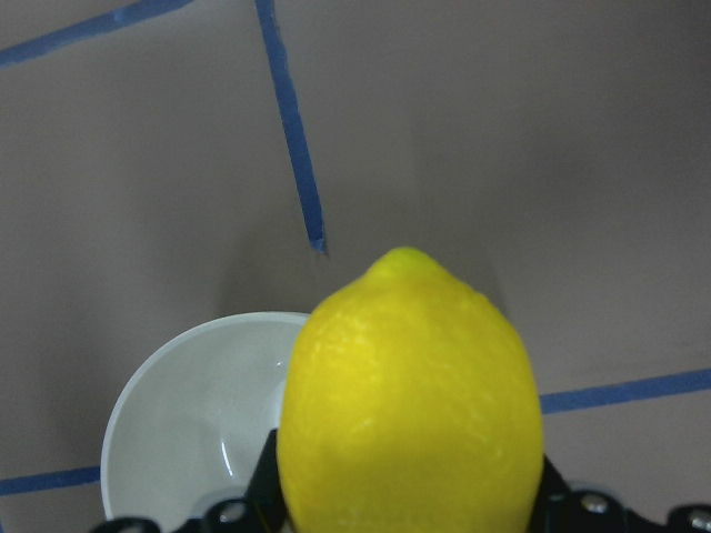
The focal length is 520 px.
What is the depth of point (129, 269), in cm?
26.9
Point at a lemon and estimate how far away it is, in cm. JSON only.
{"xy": [411, 432], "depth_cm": 10.2}
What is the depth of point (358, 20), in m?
0.237
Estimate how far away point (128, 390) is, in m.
0.201
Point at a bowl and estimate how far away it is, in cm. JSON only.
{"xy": [196, 411], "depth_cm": 23.9}
